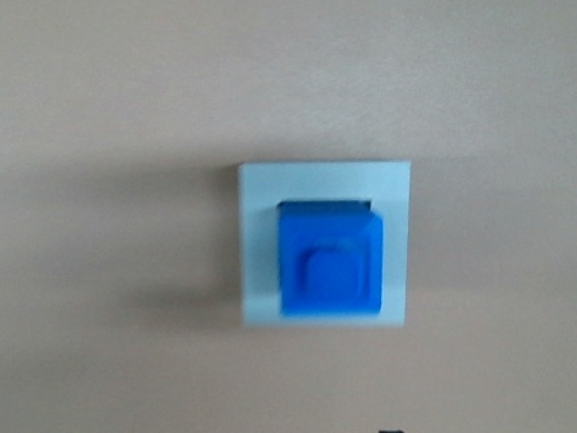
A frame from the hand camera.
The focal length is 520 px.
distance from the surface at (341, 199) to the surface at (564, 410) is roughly 25.4 cm
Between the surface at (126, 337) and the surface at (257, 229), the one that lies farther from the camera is the surface at (126, 337).
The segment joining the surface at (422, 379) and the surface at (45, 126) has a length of 32.8 cm.
